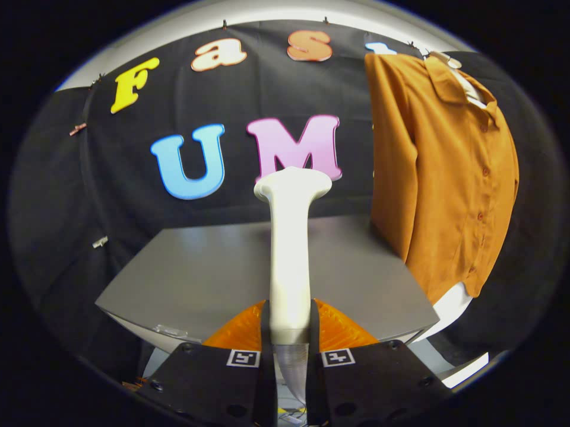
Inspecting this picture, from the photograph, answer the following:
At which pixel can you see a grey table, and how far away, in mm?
(205, 278), 274 mm

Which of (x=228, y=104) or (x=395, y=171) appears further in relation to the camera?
(x=228, y=104)

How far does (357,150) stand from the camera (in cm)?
76.5

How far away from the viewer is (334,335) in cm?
8.4

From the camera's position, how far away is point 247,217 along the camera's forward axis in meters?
0.844

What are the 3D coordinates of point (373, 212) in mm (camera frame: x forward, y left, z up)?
(363, -178, 3)

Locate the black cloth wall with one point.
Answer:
(86, 196)

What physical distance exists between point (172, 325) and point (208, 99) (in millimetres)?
832

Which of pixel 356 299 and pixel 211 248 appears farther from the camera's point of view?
pixel 211 248

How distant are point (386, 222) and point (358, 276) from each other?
0.428 ft

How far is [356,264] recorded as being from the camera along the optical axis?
0.897 feet

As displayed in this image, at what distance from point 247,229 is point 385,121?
0.361m

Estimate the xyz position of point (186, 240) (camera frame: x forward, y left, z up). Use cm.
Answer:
(39.8, 22.3, -6.8)

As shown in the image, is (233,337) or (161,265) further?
(161,265)

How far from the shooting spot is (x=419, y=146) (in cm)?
22.1

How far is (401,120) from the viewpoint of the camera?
0.217 metres

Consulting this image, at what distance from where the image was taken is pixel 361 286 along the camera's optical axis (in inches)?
9.02

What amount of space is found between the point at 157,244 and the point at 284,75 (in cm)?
82.0

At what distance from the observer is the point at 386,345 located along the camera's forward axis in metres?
0.060
